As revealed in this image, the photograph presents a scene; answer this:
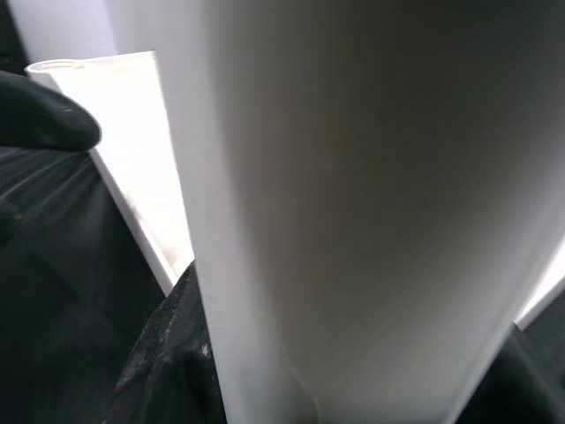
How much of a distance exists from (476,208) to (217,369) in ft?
0.164

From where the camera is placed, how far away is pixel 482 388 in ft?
0.205

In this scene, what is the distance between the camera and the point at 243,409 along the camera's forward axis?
0.207 feet

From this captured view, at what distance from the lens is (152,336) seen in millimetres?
61

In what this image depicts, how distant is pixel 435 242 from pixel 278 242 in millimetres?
23

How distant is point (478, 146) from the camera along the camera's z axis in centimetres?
4.5

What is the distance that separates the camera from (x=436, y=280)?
0.054 metres

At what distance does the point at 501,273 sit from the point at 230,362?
0.047 meters

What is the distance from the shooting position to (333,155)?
47 millimetres

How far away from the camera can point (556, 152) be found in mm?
43

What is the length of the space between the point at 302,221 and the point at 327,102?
0.017m

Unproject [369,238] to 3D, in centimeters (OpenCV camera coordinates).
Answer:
(1.2, 0.4, 5.1)

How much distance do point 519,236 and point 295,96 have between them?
0.124 ft

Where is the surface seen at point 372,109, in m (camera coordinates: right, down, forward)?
(0.011, -0.012, 0.044)

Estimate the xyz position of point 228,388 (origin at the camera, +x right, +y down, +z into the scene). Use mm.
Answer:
(-9, 32, 63)

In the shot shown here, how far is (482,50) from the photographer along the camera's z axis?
42 mm

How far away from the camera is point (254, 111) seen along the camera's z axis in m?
0.045
